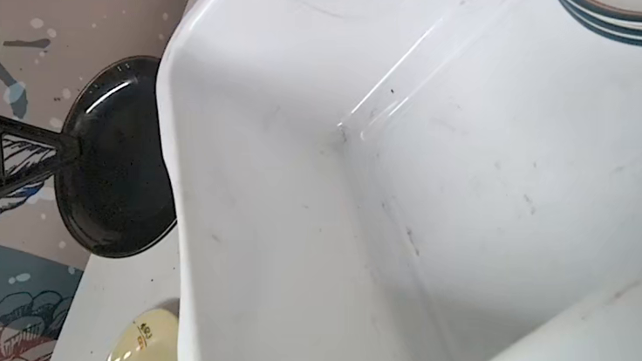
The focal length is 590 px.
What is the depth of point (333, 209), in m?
0.42
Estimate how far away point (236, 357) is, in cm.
26.9
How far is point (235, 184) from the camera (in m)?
0.36
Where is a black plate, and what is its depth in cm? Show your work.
Pixel: (113, 194)
Edges: (101, 73), (121, 256)
Apparent span = sqrt((121 - 101)**2 + (256 - 73)**2) = 184 px
Actual span ~ 14.4 cm
Depth = focal length * actual span / apparent span = 590 * 14.4 / 184 = 46.2 cm
